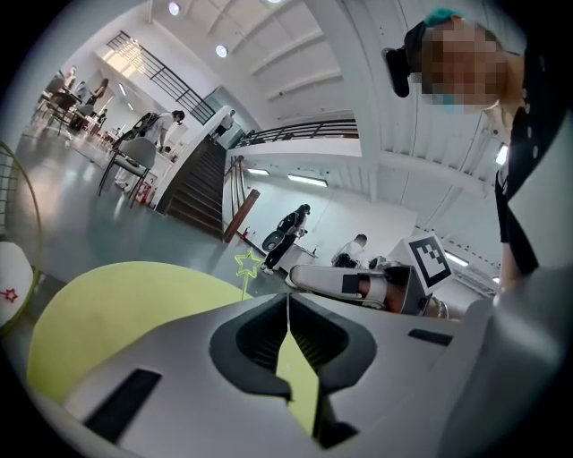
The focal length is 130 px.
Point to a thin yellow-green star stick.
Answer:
(247,264)

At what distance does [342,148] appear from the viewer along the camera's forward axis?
75.10 inches

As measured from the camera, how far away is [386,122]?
3.845 ft

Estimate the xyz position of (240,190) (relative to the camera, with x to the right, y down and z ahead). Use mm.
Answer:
(-1212, -995, 3388)

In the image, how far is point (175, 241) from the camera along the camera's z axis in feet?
4.42

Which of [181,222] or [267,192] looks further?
[267,192]

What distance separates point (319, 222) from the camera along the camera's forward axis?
119.82 inches

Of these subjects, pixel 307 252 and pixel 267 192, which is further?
pixel 267 192

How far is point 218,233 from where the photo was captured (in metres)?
2.52

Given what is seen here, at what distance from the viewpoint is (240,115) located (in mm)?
5386

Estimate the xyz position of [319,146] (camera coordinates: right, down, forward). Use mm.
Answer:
(595, -1504, 2202)

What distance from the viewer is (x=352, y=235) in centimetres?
254.6

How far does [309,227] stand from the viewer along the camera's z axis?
3.11m

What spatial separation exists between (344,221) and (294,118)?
570.6 cm

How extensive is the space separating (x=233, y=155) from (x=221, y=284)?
5.20 meters

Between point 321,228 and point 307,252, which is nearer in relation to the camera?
point 307,252

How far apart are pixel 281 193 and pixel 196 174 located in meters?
2.34

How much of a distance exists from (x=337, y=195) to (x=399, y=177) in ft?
4.80
